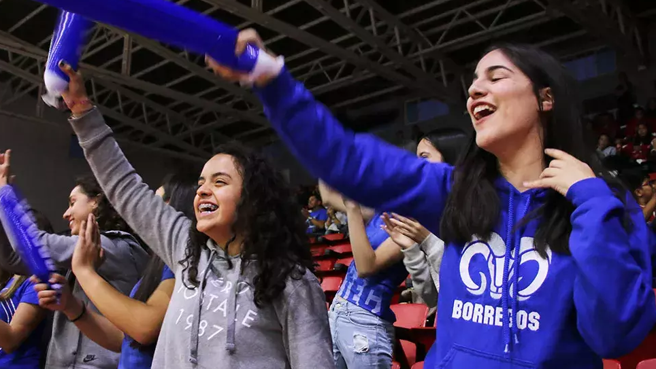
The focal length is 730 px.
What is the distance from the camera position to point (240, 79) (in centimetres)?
114

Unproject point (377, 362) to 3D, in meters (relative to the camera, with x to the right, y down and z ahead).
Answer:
(0.16, 0.60, 2.47)

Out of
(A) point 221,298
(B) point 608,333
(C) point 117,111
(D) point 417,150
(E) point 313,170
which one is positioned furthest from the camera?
(C) point 117,111

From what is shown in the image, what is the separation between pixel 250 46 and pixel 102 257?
1.33m

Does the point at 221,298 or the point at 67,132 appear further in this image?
the point at 67,132

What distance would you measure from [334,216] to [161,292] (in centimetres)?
773

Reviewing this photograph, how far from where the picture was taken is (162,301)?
1900mm

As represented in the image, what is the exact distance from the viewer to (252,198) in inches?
69.8

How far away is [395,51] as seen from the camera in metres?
12.0

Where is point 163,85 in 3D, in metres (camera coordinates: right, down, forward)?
(-3.00, -1.80, 13.29)

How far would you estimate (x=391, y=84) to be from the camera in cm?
1384

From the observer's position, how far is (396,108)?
47.4 feet

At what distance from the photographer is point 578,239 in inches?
41.9

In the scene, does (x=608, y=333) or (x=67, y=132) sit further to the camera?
(x=67, y=132)

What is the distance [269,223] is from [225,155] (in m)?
0.24

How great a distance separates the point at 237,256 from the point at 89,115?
49 cm

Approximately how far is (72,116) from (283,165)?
14.7 meters

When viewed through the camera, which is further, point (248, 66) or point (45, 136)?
point (45, 136)

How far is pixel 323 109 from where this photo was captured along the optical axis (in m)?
1.25

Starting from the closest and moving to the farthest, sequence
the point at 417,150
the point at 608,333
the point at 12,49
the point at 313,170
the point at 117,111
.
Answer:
1. the point at 608,333
2. the point at 313,170
3. the point at 417,150
4. the point at 12,49
5. the point at 117,111

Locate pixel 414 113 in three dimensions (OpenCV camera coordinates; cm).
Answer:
(169, -139, 1437)

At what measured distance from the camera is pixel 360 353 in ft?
8.11

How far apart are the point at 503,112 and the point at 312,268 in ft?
2.31
